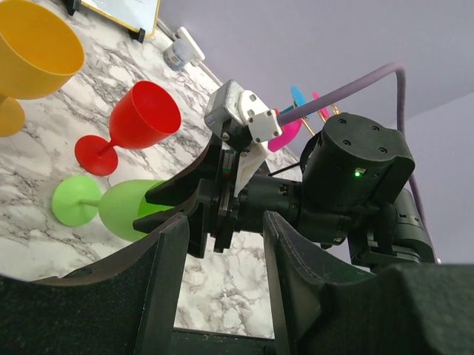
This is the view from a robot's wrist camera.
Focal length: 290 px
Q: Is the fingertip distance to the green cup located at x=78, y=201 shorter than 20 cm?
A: no
